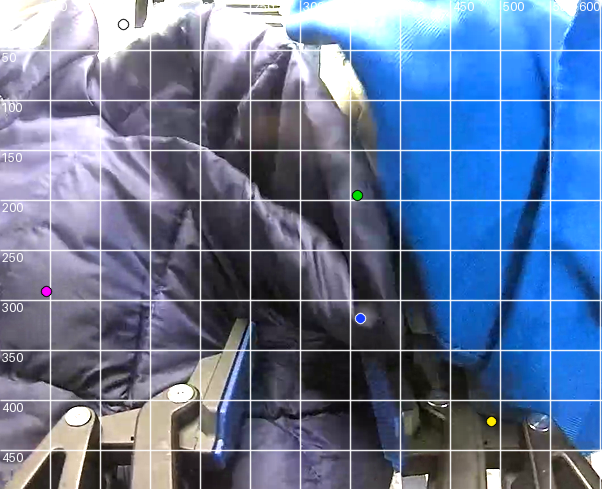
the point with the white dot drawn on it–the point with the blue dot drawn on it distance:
456 mm
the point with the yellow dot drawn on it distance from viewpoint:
71 mm
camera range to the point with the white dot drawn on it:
341 mm
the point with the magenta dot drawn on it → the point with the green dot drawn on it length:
122 mm
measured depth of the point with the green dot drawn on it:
90 mm
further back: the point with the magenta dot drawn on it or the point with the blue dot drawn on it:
The point with the magenta dot drawn on it
